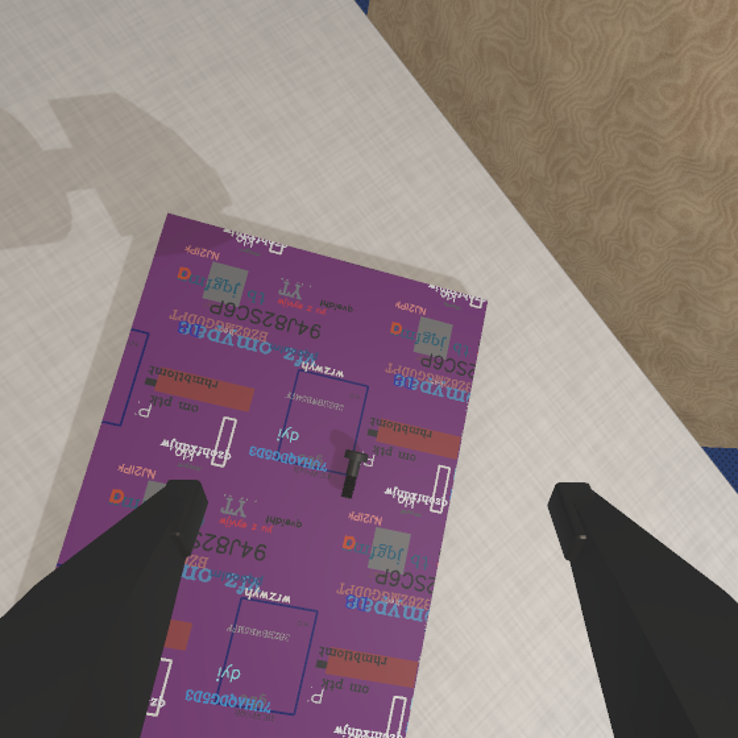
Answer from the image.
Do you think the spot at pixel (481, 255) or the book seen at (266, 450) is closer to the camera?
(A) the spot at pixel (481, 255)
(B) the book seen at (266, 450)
(B) the book seen at (266, 450)

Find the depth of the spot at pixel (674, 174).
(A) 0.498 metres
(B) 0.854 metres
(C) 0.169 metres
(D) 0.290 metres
(A) 0.498 metres

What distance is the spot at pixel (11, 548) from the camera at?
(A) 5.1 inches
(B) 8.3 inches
(B) 8.3 inches

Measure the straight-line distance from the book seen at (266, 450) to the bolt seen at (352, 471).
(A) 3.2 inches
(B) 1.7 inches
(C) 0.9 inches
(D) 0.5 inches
(B) 1.7 inches

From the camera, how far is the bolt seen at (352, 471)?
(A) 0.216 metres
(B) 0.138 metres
(A) 0.216 metres

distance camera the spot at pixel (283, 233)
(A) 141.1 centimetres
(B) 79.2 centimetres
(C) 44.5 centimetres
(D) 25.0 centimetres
(D) 25.0 centimetres

